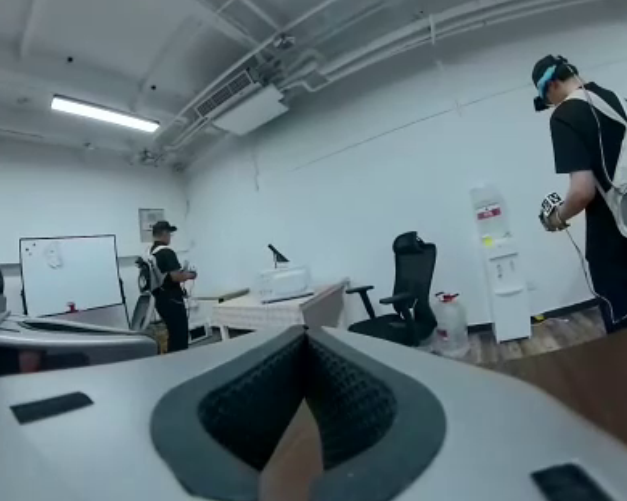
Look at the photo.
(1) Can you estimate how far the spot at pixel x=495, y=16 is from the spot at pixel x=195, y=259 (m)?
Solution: roughly 5.02m
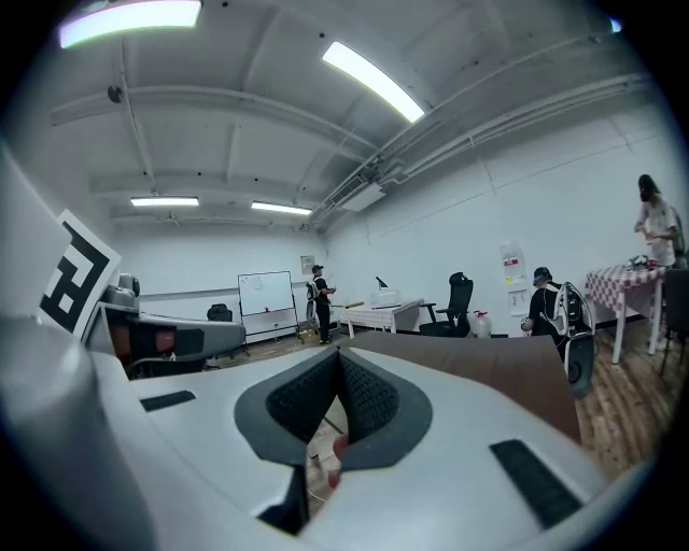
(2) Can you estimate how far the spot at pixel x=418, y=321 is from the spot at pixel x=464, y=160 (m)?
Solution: roughly 2.81m
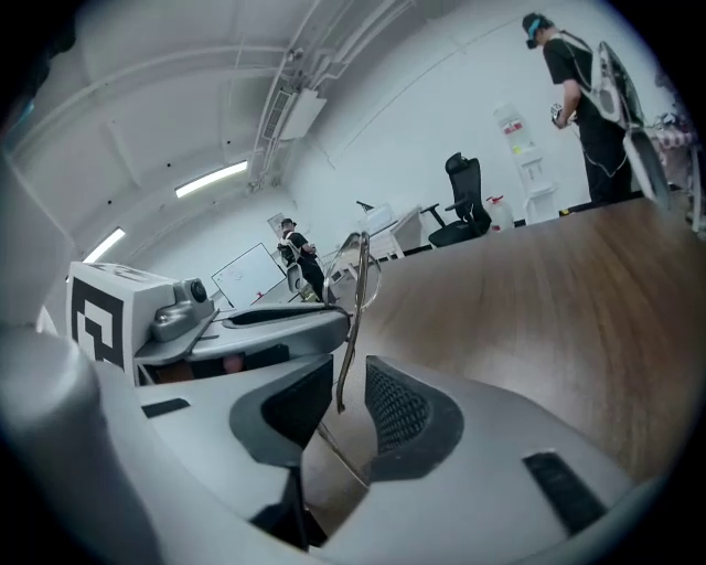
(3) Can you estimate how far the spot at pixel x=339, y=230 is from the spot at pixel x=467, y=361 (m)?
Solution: roughly 3.56m
